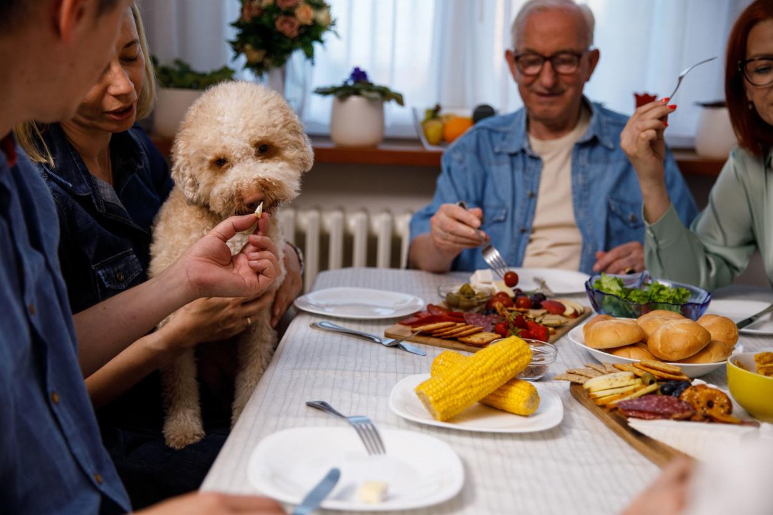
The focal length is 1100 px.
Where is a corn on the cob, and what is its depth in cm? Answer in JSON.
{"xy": [473, 377], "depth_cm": 147.0}
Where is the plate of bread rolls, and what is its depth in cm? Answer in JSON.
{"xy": [661, 341], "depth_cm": 163.9}
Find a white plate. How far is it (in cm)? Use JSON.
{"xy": [617, 359], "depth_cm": 166.3}
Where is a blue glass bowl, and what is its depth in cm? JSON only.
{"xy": [639, 309], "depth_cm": 187.3}
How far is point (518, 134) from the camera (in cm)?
279.9
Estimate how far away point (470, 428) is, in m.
1.446
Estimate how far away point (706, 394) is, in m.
1.475
